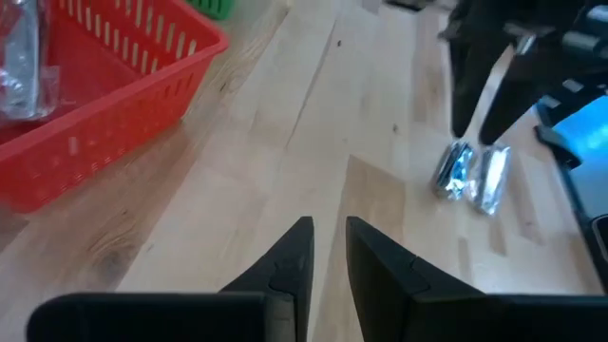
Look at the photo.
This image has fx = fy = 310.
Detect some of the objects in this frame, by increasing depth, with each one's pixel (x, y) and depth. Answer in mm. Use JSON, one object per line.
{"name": "clear plastic package", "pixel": [28, 86], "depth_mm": 142}
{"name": "red plastic basket", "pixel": [131, 69], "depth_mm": 180}

